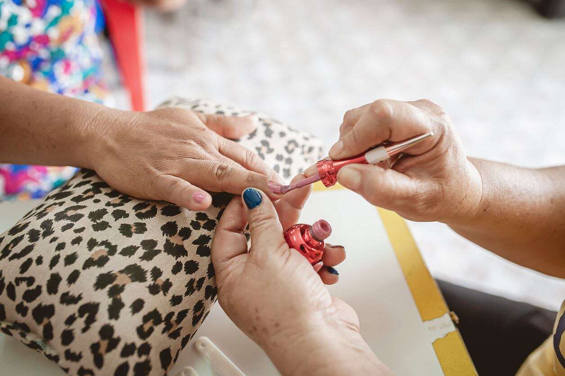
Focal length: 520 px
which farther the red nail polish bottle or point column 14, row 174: point column 14, row 174
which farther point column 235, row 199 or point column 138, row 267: point column 235, row 199
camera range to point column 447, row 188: 48.6 centimetres
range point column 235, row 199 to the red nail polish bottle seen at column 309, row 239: 9.7 centimetres
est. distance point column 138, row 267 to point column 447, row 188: 29.0 centimetres
